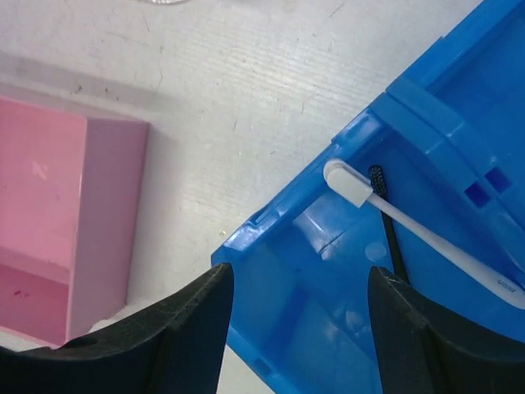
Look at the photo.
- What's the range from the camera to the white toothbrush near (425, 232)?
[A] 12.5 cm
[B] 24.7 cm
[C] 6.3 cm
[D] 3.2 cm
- [B] 24.7 cm
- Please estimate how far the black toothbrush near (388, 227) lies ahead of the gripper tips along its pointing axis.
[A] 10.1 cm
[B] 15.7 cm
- [A] 10.1 cm
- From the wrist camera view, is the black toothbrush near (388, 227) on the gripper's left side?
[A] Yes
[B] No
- [B] No
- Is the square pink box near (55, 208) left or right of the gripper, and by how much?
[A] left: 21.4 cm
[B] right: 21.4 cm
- [A] left: 21.4 cm
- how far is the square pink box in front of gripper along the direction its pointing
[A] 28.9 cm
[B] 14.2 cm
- [B] 14.2 cm
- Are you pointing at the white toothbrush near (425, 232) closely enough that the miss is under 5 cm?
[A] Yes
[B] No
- [B] No
